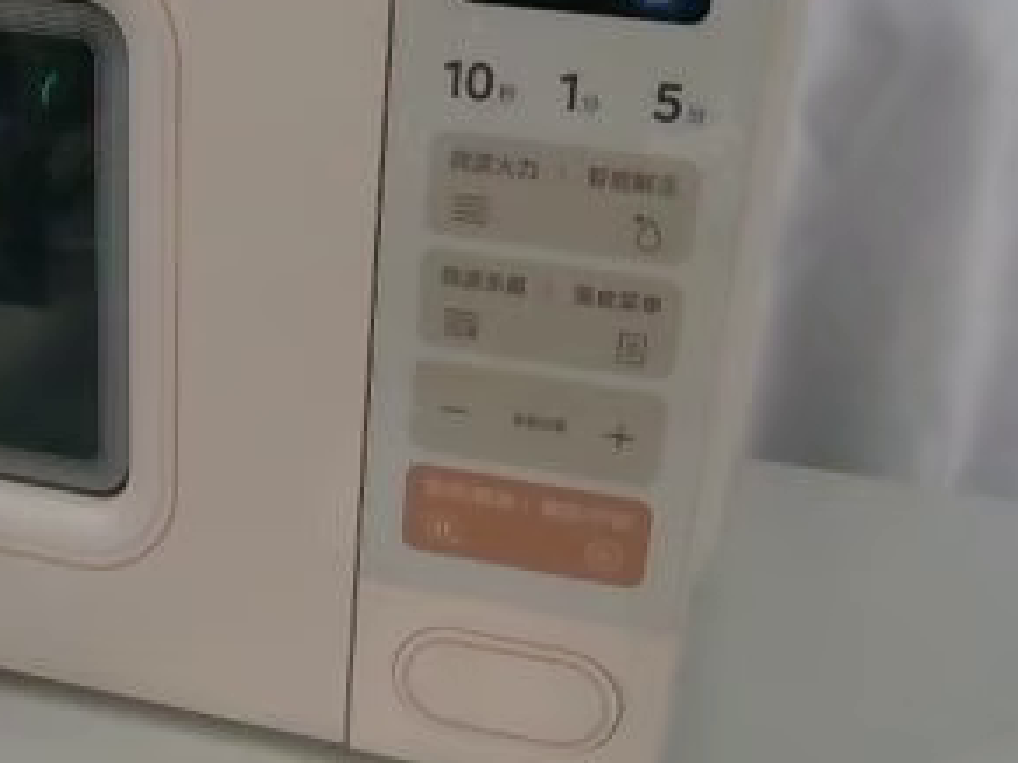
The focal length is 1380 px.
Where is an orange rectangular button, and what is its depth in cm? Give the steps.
Location: (505, 523)
Opposite edges: (405, 503), (646, 546)
Span in pixels = √((646 − 405)² + (546 − 503)²) = 245 px
True span ≈ 5.8 cm
Distance = focal length × true span ÷ span in pixels = 1380 × 5.8 ÷ 245 = 32.7 cm
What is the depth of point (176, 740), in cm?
38.7
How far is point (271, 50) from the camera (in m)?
0.306
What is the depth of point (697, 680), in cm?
43.5
